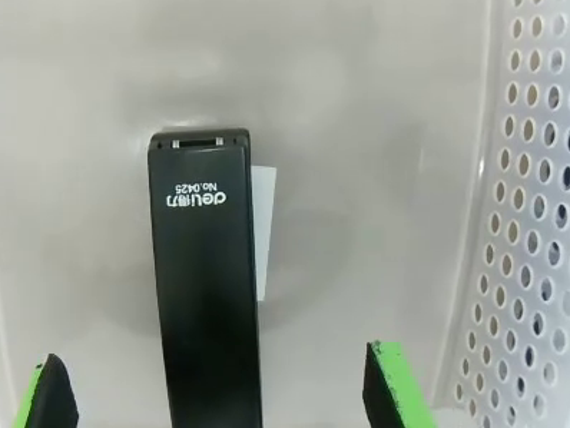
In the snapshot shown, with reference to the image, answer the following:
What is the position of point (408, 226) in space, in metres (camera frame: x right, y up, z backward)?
(0.046, -0.005, -0.191)

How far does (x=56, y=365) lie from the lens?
0.124m

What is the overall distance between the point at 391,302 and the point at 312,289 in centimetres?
3.2

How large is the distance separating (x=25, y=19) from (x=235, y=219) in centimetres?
10.5

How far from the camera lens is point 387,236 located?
0.191 metres

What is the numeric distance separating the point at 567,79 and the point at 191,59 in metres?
0.121

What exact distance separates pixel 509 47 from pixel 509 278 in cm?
8.2

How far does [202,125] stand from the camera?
174 mm

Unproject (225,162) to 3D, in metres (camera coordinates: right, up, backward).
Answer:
(-0.016, 0.014, -0.140)

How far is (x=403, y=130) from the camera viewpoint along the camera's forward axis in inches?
7.15

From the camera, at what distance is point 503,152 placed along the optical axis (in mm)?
175

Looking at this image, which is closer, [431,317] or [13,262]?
[13,262]

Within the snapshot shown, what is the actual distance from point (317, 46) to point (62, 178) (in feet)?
0.328

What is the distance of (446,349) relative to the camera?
0.205m

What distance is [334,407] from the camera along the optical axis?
20.6cm

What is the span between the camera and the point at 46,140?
0.553 feet

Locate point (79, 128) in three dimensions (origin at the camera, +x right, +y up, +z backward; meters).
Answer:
(-0.071, 0.030, -0.169)

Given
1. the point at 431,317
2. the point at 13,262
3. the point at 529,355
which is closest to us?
the point at 529,355

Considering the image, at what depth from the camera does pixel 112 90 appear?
16.8 centimetres

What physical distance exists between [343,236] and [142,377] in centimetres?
9.6

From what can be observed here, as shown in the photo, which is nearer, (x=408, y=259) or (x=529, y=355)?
(x=529, y=355)

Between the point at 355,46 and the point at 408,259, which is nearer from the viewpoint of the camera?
the point at 355,46

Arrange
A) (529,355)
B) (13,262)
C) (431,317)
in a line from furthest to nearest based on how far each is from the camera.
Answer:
(431,317)
(13,262)
(529,355)
